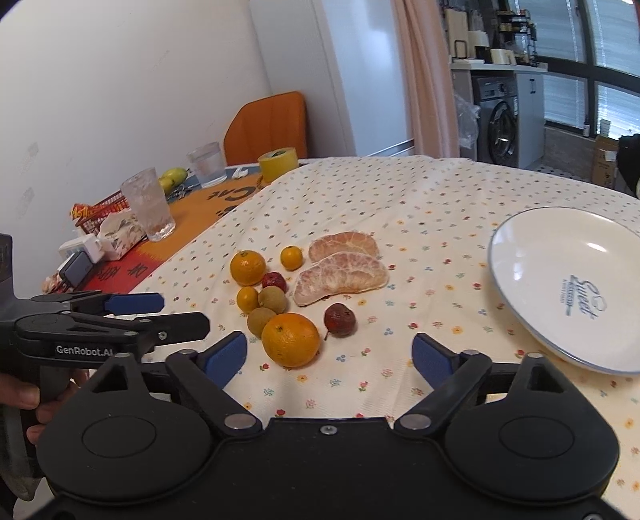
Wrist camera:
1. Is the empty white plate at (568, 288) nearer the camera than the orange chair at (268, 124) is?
yes
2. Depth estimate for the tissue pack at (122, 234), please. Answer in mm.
466 mm
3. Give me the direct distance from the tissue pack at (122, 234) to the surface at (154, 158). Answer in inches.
31.9 in
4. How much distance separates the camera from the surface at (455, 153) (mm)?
1215 mm
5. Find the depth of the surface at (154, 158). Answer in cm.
106.9 cm
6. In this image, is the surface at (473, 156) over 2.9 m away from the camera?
no
